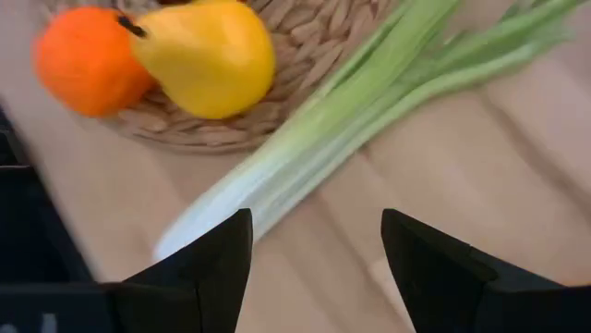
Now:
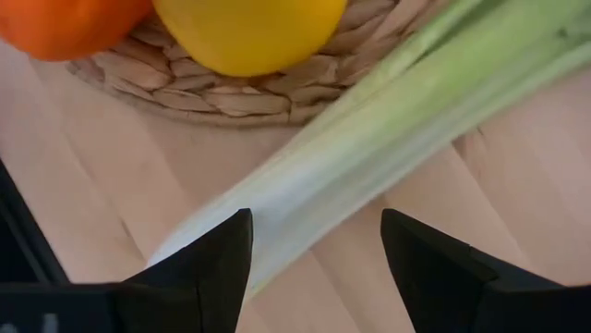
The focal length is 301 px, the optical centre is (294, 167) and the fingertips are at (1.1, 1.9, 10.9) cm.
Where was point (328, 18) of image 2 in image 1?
[264, 80]
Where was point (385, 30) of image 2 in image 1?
[307, 82]
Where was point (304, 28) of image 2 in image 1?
[248, 86]
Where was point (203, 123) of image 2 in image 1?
[193, 152]
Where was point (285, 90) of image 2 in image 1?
[246, 126]
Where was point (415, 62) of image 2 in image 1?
[317, 103]
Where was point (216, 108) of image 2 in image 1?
[201, 141]
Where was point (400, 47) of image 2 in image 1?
[312, 94]
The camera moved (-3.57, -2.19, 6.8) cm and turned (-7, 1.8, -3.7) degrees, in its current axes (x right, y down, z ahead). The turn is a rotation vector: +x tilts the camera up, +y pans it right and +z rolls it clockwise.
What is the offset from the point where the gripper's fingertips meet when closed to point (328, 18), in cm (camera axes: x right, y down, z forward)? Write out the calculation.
Match in image 1: (264, 80)
Lens distortion: small
Corrected for the turn = (264, 80) rotated by (7, -1.8, 3.7) degrees = (260, 36)
Shift in x = 260 - 328 = -68 px
Pixels from centre = 260 - 294 = -34 px
Depth = (focal length · move right - pixels from centre · move ahead) / shift = (301 · (-3.57) - (-34) · 6.8) / (-68) = (-1074.57 - (-231.2)) / (-68) = -843.37 / (-68) = 12.4 cm
Right of the camera = (x - centre x) · depth / focal length = (328 - 294) · 12.4 / 301 = 1.4 cm
Down from the camera = (y - centre y) · depth / focal length = (18 - 167) · 12.4 / 301 = -6.1 cm
From the fingertips = (right, down, depth) - fingertips = (1.4, -6.1, 12.4) - (1.1, 1.9, 10.9) = (0.3, -8.0, 1.5) cm
Between the fingers? no
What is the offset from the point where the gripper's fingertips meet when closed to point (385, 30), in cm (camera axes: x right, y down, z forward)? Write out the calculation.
Match in image 1: (307, 82)
Lens distortion: small
Corrected for the turn = (307, 82) rotated by (7, -1.8, 3.7) degrees = (305, 42)
Shift in x = 305 - 385 = -80 px
Pixels from centre = 305 - 294 = 11 px
Depth = (focal length · move right - pixels from centre · move ahead) / shift = (301 · (-3.57) - 11 · 6.8) / (-80) = (-1074.57 - 74.8) / (-80) = -1149.37 / (-80) = 14.4 cm
Right of the camera = (x - centre x) · depth / focal length = (385 - 294) · 14.4 / 301 = 4.4 cm
Down from the camera = (y - centre y) · depth / focal length = (30 - 167) · 14.4 / 301 = -6.6 cm
From the fingertips = (right, down, depth) - fingertips = (4.4, -6.6, 14.4) - (1.1, 1.9, 10.9) = (3.3, -8.5, 3.5) cm
Between the fingers? no
